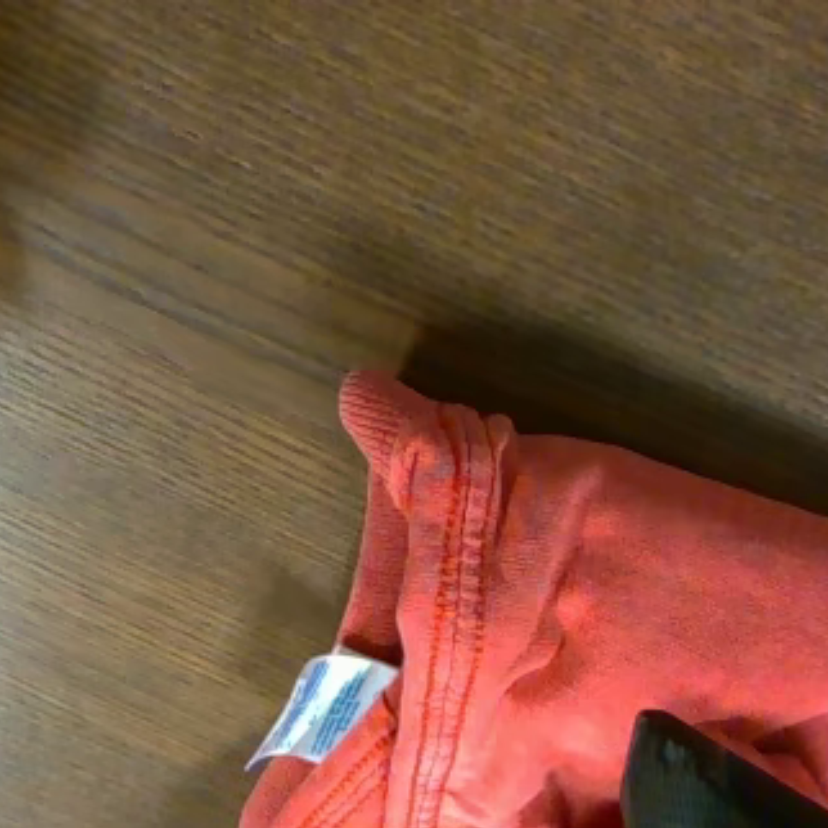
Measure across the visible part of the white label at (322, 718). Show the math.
Real size ≈ 1.4 cm
Edge pixels: (291, 693), (344, 737)
Size in pixels = sqrt((344 - 291)^2 + (737 - 693)^2) = 69 px
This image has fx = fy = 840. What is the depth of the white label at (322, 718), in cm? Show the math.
Depth = focal length * real size / size in pixels = 840 * 1.4 / 69 = 17.0 cm
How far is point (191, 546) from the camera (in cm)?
19.3
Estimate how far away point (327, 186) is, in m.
0.162
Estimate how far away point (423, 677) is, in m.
0.153
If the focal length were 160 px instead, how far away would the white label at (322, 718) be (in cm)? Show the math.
Depth = focal length * real size / size in pixels = 160 * 1.4 / 69 = 3.2 cm
